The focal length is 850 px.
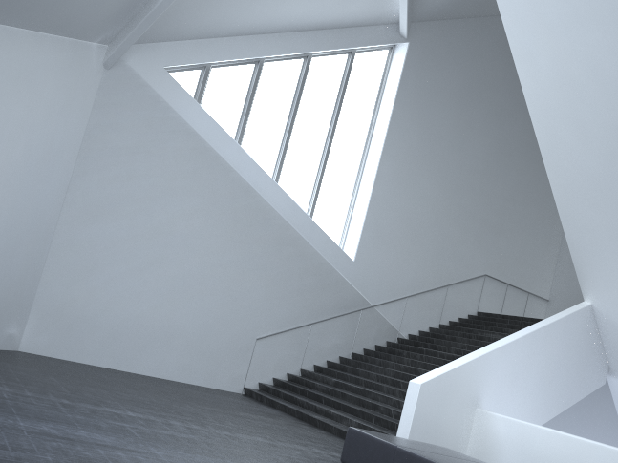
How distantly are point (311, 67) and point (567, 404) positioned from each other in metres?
9.79

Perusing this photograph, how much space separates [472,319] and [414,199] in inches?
163

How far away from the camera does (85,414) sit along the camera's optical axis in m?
9.84

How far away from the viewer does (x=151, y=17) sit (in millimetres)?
15460

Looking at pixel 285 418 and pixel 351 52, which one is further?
pixel 351 52

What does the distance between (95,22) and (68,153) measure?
2.48 meters

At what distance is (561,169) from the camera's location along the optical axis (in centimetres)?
1527

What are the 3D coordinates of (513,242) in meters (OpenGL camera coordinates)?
(6.13, -0.34, -25.17)

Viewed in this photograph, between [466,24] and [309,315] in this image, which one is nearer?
[309,315]

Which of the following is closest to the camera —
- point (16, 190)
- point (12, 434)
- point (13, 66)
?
point (12, 434)

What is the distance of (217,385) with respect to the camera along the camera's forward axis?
18.6 m

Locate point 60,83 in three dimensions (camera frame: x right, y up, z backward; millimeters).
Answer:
(-4306, 2572, -14922)

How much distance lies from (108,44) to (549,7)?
8339mm

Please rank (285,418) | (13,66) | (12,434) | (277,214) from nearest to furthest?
(12,434), (13,66), (285,418), (277,214)

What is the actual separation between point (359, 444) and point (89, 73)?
931cm

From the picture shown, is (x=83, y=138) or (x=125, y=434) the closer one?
(x=125, y=434)

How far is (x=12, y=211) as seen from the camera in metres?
14.4

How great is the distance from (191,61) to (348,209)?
234 inches

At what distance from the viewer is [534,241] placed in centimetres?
2585

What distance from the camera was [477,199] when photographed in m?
23.9

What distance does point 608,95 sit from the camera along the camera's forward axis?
498 inches

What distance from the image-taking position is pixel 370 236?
21335 millimetres

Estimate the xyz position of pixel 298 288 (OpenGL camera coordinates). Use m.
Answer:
(-0.24, -1.35, -19.94)
